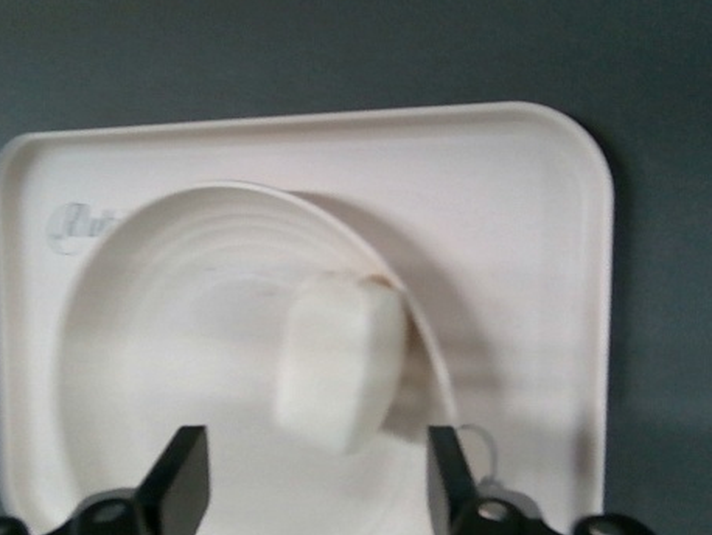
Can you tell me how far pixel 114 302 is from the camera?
11.60 inches

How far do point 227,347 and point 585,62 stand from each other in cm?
18.7

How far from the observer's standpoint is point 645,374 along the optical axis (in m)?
0.21

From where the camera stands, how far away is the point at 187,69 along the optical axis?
0.27 m

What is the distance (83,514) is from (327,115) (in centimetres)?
17.5

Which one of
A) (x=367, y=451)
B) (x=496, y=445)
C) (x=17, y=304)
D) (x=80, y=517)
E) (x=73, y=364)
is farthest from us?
(x=17, y=304)

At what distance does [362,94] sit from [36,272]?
20.5 cm

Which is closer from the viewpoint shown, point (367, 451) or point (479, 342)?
point (479, 342)

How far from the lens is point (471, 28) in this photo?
22.4 centimetres

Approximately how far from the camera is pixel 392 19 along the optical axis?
235mm

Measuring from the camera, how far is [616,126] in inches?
8.21

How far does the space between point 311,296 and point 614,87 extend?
0.13 m

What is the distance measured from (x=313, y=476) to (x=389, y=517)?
0.120ft

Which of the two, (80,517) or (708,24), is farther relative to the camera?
(708,24)

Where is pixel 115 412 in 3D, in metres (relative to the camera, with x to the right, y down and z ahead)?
(-0.121, 0.073, 0.302)

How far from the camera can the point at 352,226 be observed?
0.25 meters

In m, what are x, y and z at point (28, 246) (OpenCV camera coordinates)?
(-0.177, -0.011, 0.320)

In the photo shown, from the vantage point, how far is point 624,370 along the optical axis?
0.21 meters

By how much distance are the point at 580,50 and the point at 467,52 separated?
40 millimetres

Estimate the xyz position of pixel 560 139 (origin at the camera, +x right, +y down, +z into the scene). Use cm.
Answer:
(7.2, -4.5, 21.1)

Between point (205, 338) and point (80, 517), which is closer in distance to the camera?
point (80, 517)

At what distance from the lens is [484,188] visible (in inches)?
8.85

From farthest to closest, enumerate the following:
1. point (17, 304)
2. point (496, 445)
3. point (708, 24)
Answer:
point (17, 304)
point (496, 445)
point (708, 24)
